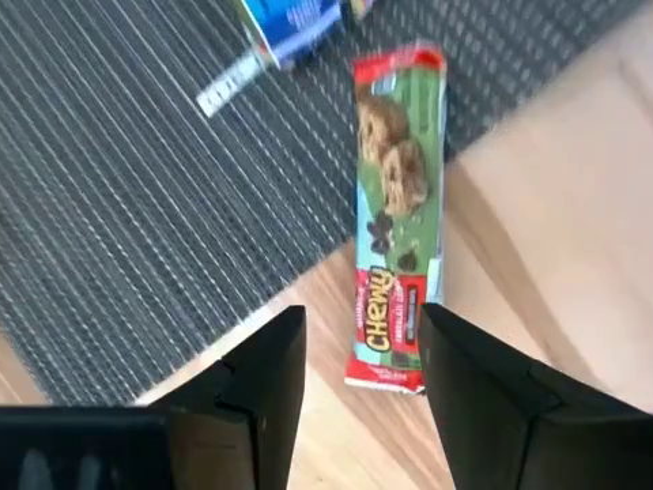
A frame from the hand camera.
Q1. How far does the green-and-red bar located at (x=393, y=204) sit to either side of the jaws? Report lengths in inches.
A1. 0.7 in to the right

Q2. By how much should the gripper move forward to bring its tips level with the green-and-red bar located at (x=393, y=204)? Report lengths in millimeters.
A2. 75 mm

